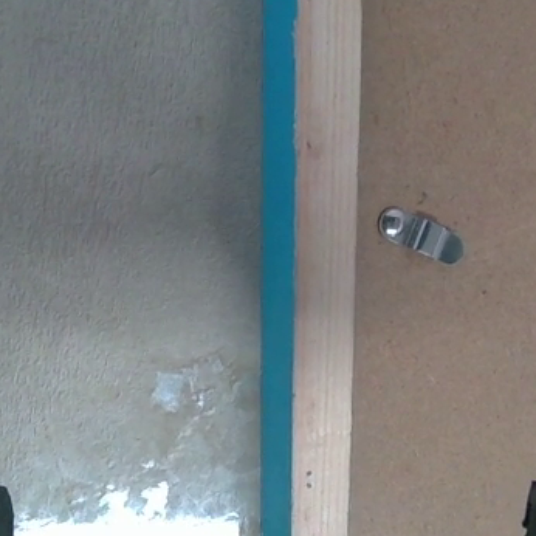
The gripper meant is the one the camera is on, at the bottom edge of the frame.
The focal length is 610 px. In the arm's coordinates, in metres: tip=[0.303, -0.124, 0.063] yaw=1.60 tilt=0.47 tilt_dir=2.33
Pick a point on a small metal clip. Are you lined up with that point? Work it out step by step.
Small metal clip: at (420, 233)
Where the gripper would land: (191, 417)
Gap right in the picture ~ 0.060 m
Gap up in the picture ~ 0.042 m
Picture right, in the arm's axes = (cos(yaw), sin(yaw)) = (cos(1.60), sin(1.60)) = (-0.029, 1.000)
Picture up, in the arm's axes = (-sin(yaw), cos(yaw)) = (-1.000, -0.029)
Move = gap right * picture right + gap up * picture up = 0.060 * (-0.029, 1.000) + 0.042 * (-1.000, -0.029) = (-0.044, 0.059) m
Target = tip + move = (0.303, -0.124) + (-0.044, 0.059) = (0.259, -0.065) m
Distance to move = sqrt((-0.044)**2 + 0.059**2) = 0.074 m
Lined up (within 0.02 m)? 0.074 >= 0.02, so no
